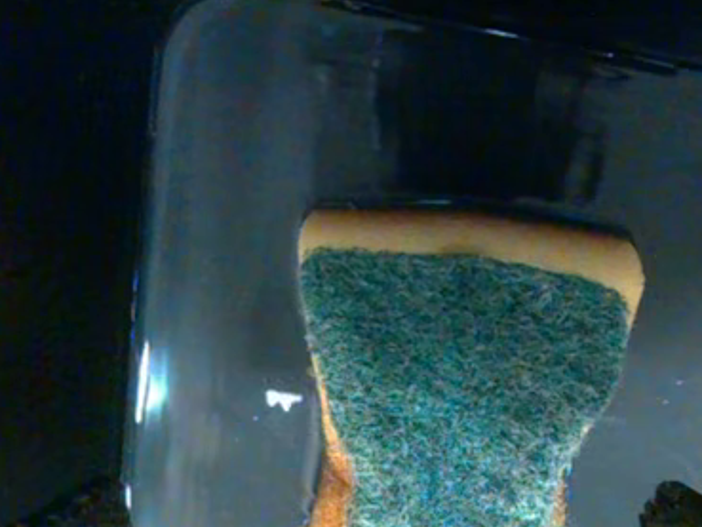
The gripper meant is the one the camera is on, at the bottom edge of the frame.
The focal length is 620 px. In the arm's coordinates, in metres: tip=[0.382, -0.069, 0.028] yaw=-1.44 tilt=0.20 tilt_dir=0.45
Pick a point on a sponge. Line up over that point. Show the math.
Sponge: pixel (468, 305)
Spot straight below the gripper: (380, 512)
Offset right in the picture ≈ 0.012 m
Offset up in the picture ≈ 0.034 m
Picture right, in the arm's axes = (cos(yaw), sin(yaw)) = (cos(-1.44), sin(-1.44)) = (0.130, -0.991)
Picture up, in the arm's axes = (-sin(yaw), cos(yaw)) = (0.991, 0.130)
Move = offset right × picture right + offset up × picture up = 0.012 × (0.130, -0.991) + 0.034 × (0.991, 0.130) = (0.035, -0.007) m
Target = tip + move = (0.382, -0.069) + (0.035, -0.007) = (0.417, -0.076) m
Distance to move = √(0.035² + (-0.007)²) = 0.036 m
Lined up to begin with (within 0.02 m)? 0.036 ≥ 0.02, so no
